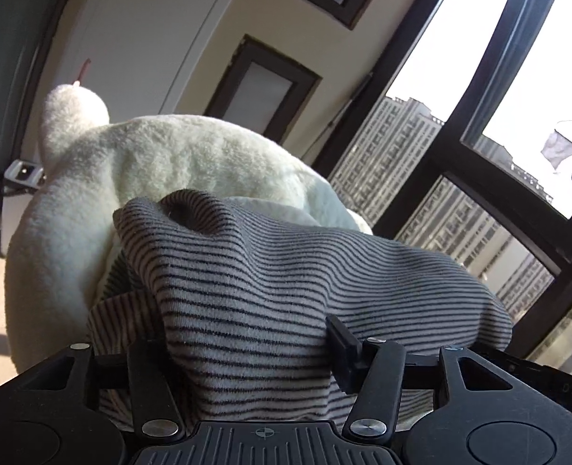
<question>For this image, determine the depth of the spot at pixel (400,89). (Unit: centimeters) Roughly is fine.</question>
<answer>Looks like 159 cm.</answer>
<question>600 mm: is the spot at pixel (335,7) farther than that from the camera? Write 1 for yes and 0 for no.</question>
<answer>1</answer>
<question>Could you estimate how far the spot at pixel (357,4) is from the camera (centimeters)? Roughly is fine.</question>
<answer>It's roughly 146 cm from the lens.</answer>
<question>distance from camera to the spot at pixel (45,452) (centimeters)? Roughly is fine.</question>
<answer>4 cm from the camera.</answer>
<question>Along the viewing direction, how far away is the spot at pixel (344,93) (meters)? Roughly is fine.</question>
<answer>The depth is 1.70 m.</answer>
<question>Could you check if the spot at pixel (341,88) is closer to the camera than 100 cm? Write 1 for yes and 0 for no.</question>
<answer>0</answer>
